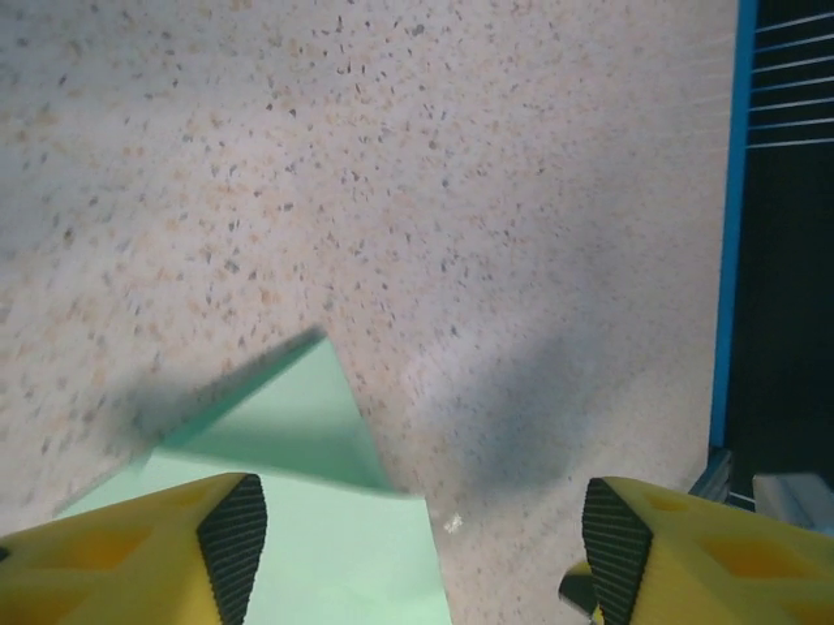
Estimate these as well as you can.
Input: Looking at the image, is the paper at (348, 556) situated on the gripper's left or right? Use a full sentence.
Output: Aligning the TCP with the paper requires a shift to the left.
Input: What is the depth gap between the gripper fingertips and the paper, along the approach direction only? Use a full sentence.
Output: To be level with the paper, the gripper must still advance 65mm.
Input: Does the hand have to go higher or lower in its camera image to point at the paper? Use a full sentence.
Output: To point right at the paper, the image-frame shift for the gripper is down.
